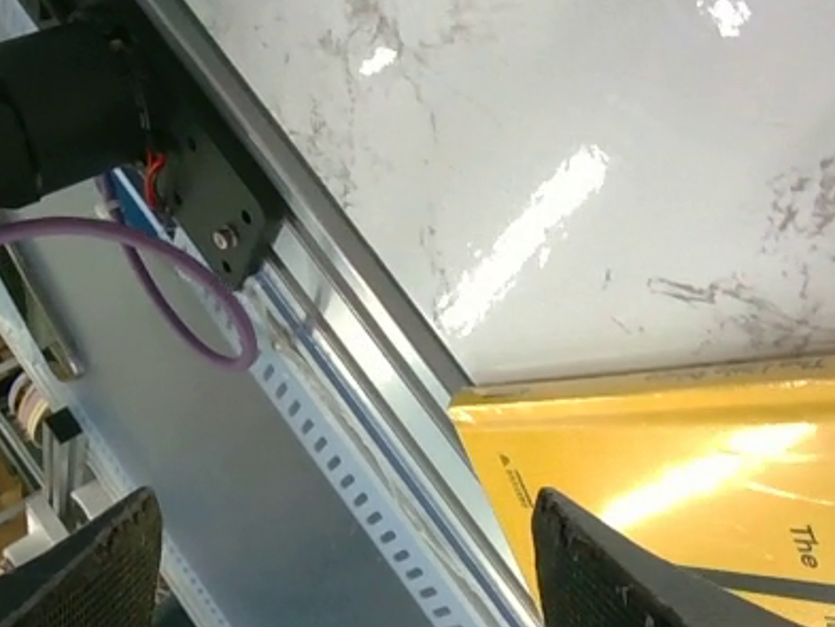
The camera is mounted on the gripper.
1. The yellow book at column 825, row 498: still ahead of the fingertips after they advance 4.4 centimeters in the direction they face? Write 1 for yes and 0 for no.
0
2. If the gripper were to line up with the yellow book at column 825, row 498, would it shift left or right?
Right.
